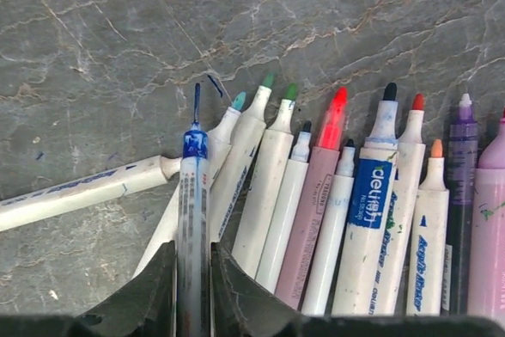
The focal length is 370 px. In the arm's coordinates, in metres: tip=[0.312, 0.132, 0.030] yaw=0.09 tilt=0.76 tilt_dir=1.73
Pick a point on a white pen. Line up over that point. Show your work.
White pen: pixel (339, 197)
Going straight down, the gripper lands at: (193, 249)
Offset right in the picture ~ 0.060 m
Offset up in the picture ~ 0.020 m
Picture right, in the arm's axes = (cos(yaw), sin(yaw)) = (cos(0.09), sin(0.09)) = (0.996, 0.090)
Picture up, in the arm's axes = (-sin(yaw), cos(yaw)) = (-0.090, 0.996)
Move = offset right * picture right + offset up * picture up = 0.060 * (0.996, 0.090) + 0.020 * (-0.090, 0.996) = (0.058, 0.025) m
Target = tip + move = (0.312, 0.132) + (0.058, 0.025) = (0.370, 0.157) m
Length of the move = sqrt(0.058**2 + 0.025**2) = 0.063 m
Lined up before moving (within 0.02 m)? 0.063 >= 0.02, so no
